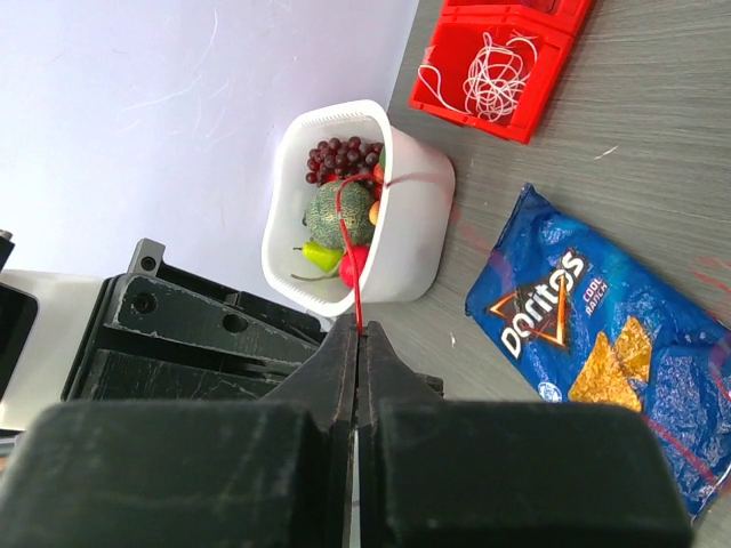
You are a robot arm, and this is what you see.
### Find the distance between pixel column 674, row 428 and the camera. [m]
0.361 m.

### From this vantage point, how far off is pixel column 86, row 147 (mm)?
645 mm.

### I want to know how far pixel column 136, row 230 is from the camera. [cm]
72.1 cm.

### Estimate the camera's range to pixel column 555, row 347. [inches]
17.8 in.

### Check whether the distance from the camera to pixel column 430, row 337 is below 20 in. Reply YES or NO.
NO.

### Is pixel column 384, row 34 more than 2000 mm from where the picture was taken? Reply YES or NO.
NO.

